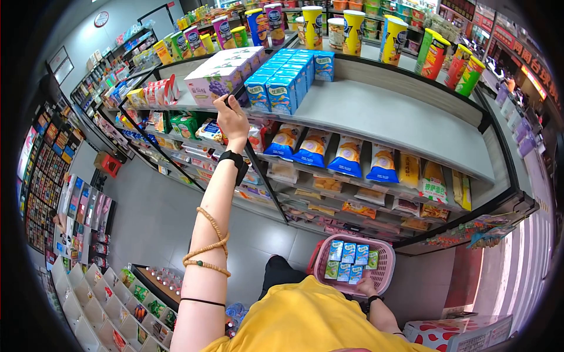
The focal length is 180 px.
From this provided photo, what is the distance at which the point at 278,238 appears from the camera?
66.98 inches

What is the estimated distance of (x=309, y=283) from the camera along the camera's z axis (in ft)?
1.76

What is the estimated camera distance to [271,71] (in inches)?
18.25

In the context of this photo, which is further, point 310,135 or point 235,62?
point 310,135

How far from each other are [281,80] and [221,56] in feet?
1.00

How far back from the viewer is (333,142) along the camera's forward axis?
635 millimetres

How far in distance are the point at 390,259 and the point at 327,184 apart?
1.855 ft

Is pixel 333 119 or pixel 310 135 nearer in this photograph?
pixel 333 119

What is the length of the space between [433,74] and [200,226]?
823mm

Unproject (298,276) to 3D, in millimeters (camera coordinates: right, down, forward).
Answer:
(26, 490, 750)

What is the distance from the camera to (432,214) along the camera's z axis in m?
0.62

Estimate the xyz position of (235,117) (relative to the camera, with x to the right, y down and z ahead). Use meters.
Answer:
(-0.145, -0.138, 0.427)

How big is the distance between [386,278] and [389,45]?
105.6cm

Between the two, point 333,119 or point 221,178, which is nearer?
point 221,178

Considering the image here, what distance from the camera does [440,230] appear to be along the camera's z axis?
2.741 ft

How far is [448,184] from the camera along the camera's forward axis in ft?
1.75

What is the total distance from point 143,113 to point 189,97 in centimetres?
67.6

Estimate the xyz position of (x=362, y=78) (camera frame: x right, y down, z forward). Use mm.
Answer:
(260, -354, 575)

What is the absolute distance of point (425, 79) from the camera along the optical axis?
0.48 m

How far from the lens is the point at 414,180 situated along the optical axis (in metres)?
0.52

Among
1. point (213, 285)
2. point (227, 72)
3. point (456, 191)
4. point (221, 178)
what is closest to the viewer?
point (213, 285)

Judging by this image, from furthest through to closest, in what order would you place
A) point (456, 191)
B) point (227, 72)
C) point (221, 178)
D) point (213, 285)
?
point (456, 191)
point (227, 72)
point (221, 178)
point (213, 285)

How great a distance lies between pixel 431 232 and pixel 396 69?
1.05m
